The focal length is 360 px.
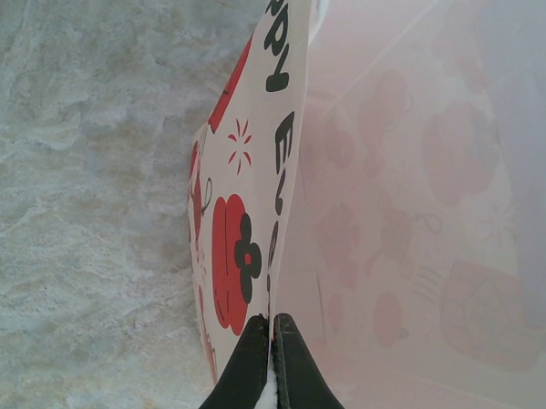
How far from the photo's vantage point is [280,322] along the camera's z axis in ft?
0.280

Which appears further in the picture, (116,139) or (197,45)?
(197,45)

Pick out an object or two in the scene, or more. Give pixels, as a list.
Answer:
- paper bag (249, 219)

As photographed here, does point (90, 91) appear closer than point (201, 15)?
Yes

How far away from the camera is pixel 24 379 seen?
26.8cm

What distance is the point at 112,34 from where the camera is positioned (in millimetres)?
344

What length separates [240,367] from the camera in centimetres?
6.5

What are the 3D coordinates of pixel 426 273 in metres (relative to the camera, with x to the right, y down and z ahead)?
(0.085, 0.038, 0.199)

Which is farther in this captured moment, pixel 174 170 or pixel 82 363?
pixel 174 170

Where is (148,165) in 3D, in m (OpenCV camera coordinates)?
(-0.116, -0.036, 0.330)

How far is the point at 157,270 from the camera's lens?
31.5 cm

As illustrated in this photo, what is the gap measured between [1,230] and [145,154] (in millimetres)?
132

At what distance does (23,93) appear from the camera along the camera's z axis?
30.8 cm

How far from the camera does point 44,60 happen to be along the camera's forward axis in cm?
31.8

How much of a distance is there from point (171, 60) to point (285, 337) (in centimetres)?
34.6

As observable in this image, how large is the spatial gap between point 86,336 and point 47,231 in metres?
0.093

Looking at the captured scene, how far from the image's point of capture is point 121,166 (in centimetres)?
32.2

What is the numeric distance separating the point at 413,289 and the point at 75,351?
0.865 ft
